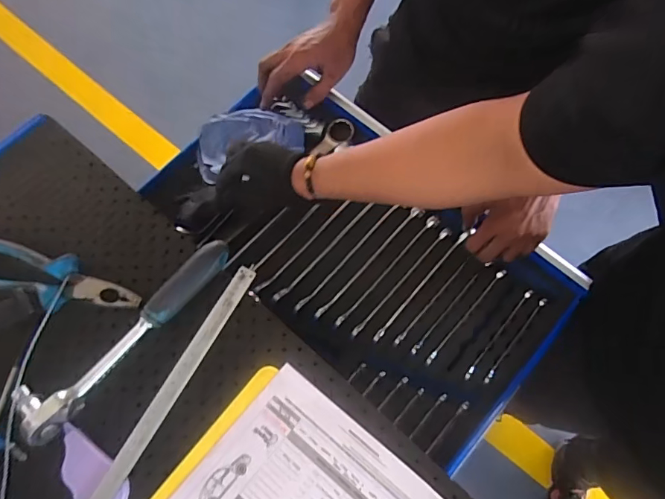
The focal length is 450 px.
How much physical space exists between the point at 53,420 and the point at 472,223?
1.690ft

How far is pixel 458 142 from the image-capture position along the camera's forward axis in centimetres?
43.0

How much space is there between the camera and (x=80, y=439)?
43.8cm

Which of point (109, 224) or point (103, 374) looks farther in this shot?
point (109, 224)

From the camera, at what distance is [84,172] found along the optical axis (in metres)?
0.557

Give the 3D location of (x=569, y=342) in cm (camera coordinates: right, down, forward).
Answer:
(32.3, 12.6, 57.5)

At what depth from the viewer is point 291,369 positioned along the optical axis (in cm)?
44.9

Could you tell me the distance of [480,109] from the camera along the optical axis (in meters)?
0.424

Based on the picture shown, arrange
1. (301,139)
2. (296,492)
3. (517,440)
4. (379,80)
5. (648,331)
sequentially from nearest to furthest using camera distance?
(296,492) → (648,331) → (301,139) → (379,80) → (517,440)

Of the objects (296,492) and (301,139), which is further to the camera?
(301,139)

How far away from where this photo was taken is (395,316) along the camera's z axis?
1.989 feet

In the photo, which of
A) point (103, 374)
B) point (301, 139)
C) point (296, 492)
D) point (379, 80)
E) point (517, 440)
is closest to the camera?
point (296, 492)

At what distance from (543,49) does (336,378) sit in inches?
16.70

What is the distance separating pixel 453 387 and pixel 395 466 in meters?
0.199

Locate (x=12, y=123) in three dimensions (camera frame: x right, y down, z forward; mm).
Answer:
(-1257, -496, 1992)

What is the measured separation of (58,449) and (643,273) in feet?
2.184

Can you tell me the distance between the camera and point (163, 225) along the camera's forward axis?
0.528 m

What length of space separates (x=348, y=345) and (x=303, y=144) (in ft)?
1.033

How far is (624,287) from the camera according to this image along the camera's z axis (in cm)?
53.2

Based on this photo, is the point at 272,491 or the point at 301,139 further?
the point at 301,139

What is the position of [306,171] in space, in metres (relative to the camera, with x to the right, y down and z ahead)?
(-0.028, -0.090, 0.540)

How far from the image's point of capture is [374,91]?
828 millimetres

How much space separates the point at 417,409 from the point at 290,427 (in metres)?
0.214
